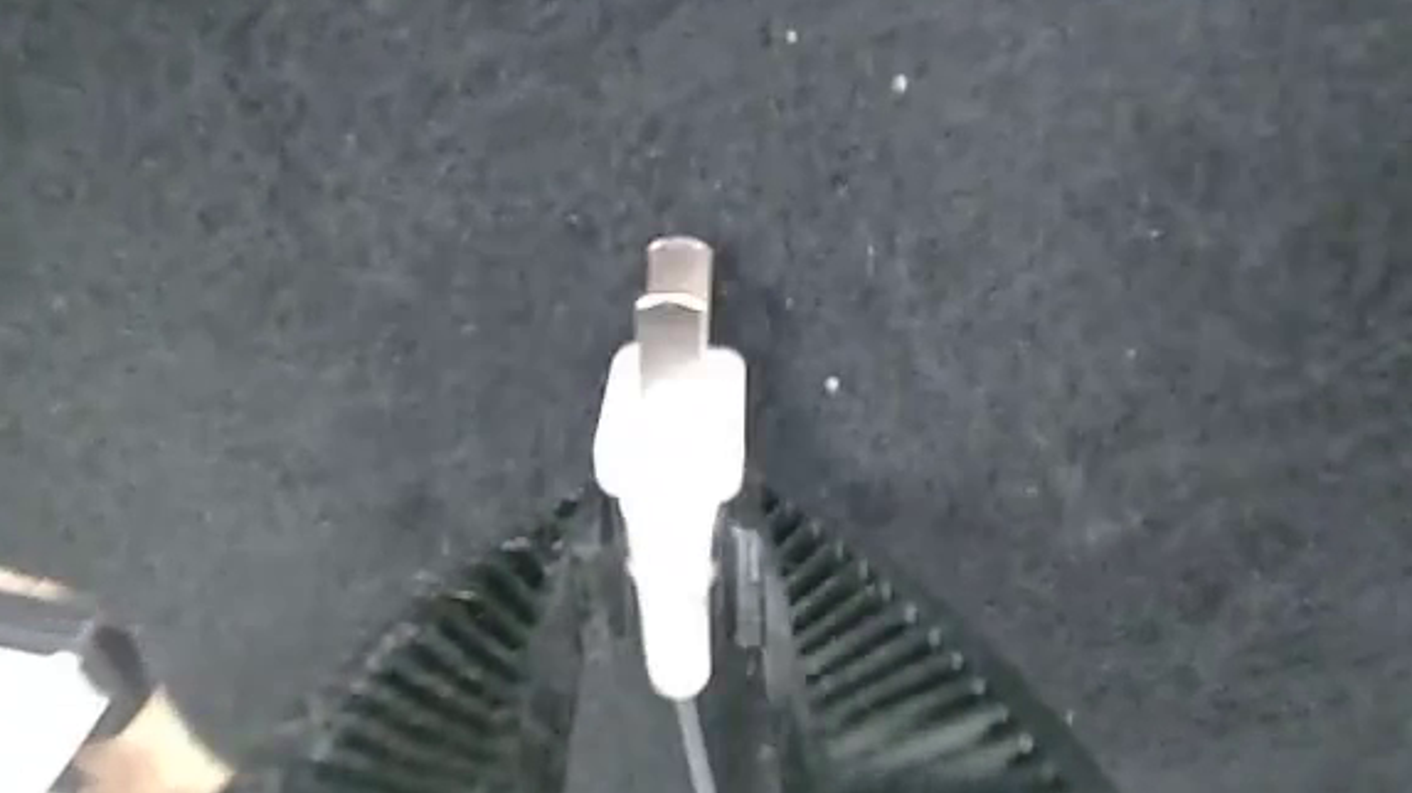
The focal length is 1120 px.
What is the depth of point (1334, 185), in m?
0.12
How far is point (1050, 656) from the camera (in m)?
0.15
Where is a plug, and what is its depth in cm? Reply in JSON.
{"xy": [671, 434], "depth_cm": 11.6}
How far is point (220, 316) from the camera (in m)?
0.13
